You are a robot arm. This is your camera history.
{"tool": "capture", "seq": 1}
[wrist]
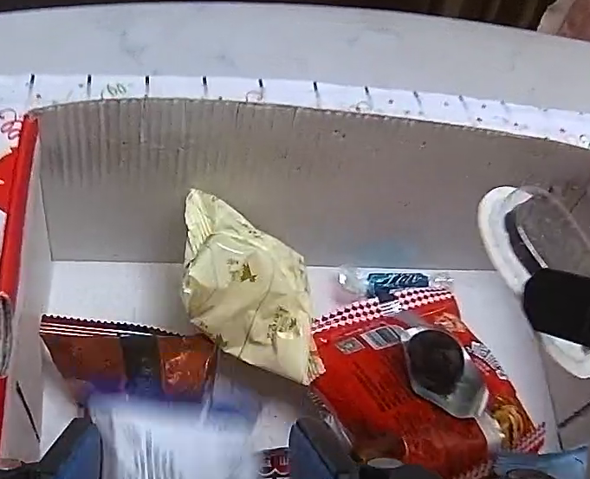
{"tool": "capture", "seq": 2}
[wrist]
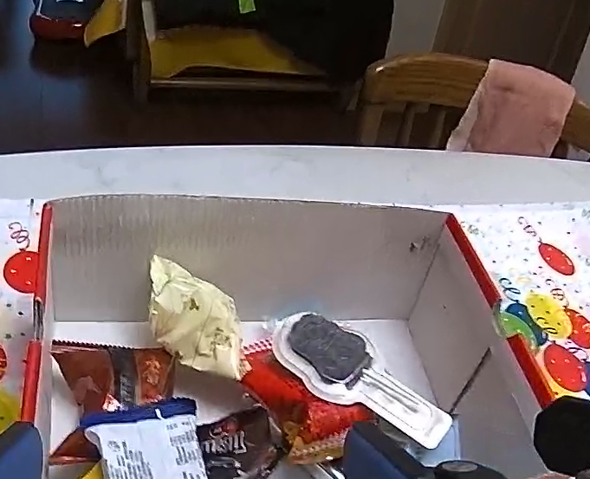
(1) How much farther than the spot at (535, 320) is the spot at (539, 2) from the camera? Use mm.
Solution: 1908 millimeters
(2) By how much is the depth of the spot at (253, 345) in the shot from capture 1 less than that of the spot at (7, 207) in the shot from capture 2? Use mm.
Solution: 249 millimeters
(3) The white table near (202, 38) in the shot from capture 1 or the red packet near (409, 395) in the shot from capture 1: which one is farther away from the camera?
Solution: The white table
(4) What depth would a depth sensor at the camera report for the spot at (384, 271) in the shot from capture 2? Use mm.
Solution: 478 millimeters
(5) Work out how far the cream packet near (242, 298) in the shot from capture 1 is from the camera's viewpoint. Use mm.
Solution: 269 millimeters
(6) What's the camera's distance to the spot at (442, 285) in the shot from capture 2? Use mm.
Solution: 463 millimeters
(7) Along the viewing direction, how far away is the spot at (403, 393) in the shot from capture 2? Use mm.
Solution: 374 millimeters
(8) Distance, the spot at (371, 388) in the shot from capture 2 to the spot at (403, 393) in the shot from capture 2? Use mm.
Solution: 20 millimeters
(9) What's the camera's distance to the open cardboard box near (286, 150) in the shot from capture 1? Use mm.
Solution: 285 millimeters
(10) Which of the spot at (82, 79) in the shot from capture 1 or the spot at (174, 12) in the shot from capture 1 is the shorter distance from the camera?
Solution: The spot at (82, 79) in the shot from capture 1
